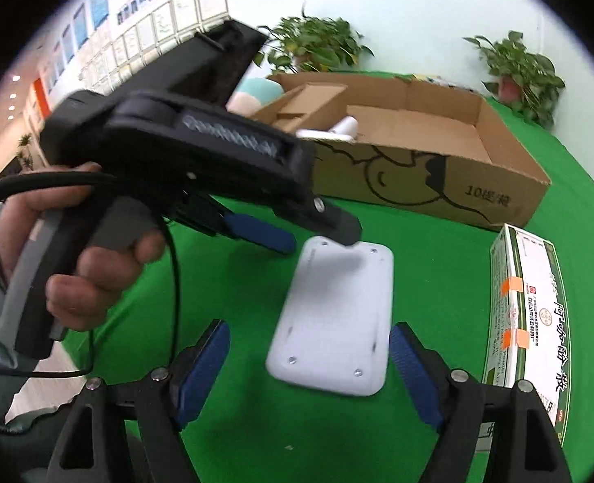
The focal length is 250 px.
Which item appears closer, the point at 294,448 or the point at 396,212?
the point at 294,448

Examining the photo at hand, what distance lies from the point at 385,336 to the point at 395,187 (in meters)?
0.139

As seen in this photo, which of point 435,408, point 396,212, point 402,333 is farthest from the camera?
point 396,212

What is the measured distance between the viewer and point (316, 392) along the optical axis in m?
0.129

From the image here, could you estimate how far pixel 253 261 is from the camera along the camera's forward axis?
20.6 cm

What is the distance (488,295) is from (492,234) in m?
0.076

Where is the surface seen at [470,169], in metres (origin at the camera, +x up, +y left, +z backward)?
(0.063, -0.144, -0.167)

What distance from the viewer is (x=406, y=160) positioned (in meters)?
0.188

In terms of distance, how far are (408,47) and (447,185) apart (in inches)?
41.00

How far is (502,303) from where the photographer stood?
0.123 m

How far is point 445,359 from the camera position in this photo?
0.129m

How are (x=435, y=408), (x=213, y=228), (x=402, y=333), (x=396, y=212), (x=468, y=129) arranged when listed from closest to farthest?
1. (x=435, y=408)
2. (x=402, y=333)
3. (x=213, y=228)
4. (x=396, y=212)
5. (x=468, y=129)

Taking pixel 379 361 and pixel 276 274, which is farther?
pixel 276 274

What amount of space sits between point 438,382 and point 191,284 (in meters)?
0.190

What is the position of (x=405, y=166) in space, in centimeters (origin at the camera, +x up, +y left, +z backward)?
(6.5, -9.2, -19.4)

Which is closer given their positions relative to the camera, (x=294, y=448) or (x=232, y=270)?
(x=294, y=448)

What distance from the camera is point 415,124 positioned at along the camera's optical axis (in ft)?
1.212

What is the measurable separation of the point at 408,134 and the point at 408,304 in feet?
0.981

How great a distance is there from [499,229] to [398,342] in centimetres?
18.9

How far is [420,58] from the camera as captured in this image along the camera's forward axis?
2.540 ft

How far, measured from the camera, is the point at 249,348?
0.154 meters

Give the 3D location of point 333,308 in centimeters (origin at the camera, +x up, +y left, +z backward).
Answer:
(-4.2, -2.3, -15.2)

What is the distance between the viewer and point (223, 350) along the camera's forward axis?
107 millimetres
